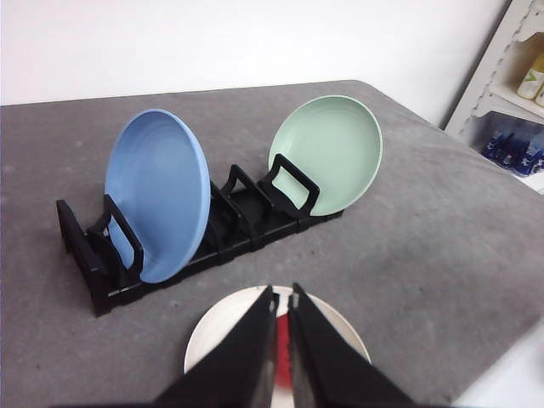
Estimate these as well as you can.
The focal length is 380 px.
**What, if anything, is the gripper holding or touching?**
Possibly the whitish plate; contact is unclear.

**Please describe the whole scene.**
A black rack on a dark grey speckled surface holds a blue plate and a pale green plate. A whitish plate with a red area visible on it is in the foreground, partly hidden by the dark gripper. A white wall is behind the surface, and white shelves holding several containers are at the upper right.

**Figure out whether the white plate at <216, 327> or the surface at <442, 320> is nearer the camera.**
the white plate at <216, 327>

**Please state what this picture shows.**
The picture shows a blue plate and a pale green plate standing in a black rack on a dark grey surface, with a whitish plate near the gripper in the foreground.

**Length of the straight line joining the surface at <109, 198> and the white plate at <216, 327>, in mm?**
201 mm

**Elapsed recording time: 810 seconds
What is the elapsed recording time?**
810 seconds

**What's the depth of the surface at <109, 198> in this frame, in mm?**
467 mm

